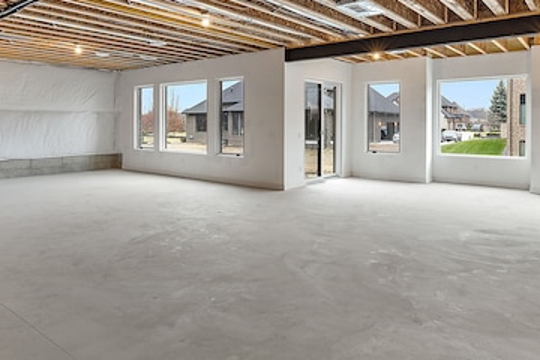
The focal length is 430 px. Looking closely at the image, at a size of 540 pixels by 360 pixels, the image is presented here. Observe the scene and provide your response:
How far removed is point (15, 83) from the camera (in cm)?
828

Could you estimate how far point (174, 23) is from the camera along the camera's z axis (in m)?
5.16

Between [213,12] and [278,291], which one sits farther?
[213,12]

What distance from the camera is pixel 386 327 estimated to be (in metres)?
2.59

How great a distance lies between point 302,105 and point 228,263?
14.7 feet

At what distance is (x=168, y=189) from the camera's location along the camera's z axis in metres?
7.25

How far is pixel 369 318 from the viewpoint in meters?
2.70

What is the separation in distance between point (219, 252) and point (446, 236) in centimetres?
234

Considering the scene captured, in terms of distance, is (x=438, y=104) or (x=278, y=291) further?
(x=438, y=104)

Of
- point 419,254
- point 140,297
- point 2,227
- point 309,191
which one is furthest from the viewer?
point 309,191

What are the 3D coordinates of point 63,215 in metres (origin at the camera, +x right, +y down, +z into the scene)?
(-2.59, 0.42, 5.29)

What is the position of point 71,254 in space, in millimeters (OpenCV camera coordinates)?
(-1774, 644, 3811)

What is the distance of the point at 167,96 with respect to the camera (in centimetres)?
915

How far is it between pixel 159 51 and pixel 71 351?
6069 millimetres

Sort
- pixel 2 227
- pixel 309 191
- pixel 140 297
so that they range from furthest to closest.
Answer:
pixel 309 191, pixel 2 227, pixel 140 297

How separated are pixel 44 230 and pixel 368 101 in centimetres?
647

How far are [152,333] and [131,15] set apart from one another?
12.2ft

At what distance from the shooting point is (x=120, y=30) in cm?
559

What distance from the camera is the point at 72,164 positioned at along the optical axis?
952 centimetres

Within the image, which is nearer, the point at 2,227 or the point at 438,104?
the point at 2,227

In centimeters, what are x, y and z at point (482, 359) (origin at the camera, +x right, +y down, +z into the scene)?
(105, 88, 230)

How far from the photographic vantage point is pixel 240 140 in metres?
9.03

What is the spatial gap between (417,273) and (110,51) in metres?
6.30
